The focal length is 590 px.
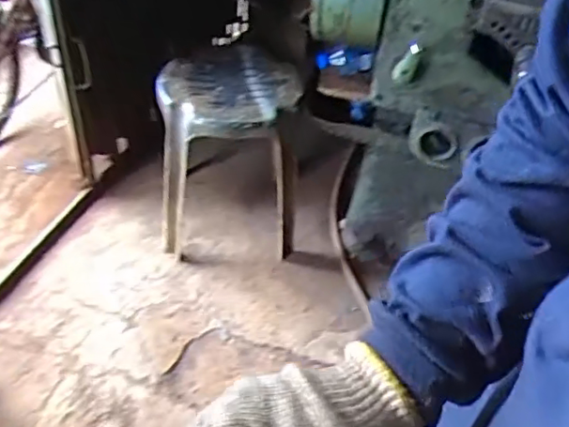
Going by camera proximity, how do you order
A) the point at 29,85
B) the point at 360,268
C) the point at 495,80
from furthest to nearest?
the point at 29,85 → the point at 360,268 → the point at 495,80

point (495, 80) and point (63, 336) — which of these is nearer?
point (495, 80)

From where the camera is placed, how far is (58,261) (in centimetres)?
143.6

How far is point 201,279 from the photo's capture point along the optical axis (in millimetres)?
1425

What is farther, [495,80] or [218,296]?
[218,296]

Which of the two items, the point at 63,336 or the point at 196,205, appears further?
the point at 196,205

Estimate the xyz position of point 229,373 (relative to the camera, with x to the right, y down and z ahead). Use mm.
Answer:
(-117, 340, 1263)

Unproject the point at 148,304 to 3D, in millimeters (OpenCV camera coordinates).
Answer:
(-313, 210, 1367)

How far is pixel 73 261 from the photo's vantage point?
1.447 meters

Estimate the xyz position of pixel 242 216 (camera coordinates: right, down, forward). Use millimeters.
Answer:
(-114, 8, 1619)

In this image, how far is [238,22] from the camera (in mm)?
2069

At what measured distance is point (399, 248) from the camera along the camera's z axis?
1.510 m

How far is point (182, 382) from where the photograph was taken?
1248 mm

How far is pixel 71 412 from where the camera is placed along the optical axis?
119.2 centimetres

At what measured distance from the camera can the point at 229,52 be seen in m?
1.331

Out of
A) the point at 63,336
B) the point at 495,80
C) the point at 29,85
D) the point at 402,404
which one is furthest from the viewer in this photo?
the point at 29,85

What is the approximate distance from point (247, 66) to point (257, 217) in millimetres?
475

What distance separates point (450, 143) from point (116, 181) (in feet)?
3.020

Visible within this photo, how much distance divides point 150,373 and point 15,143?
90.0 centimetres

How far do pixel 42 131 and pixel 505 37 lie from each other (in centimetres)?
137.7

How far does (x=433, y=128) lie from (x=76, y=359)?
88.4 cm

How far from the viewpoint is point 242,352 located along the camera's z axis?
130.5 cm

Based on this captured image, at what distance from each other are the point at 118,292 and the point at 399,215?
2.280 ft
